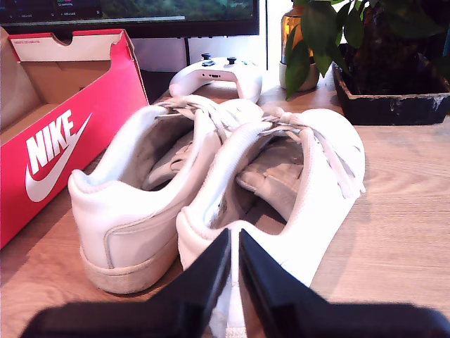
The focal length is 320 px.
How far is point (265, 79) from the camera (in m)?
0.571
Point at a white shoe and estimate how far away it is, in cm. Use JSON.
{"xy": [125, 209], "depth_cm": 20.8}
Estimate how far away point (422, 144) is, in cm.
37.6
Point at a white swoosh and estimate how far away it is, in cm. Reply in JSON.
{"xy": [38, 189], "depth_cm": 32.1}
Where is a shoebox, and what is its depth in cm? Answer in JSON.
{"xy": [55, 130], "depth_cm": 33.2}
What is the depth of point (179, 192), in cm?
22.6
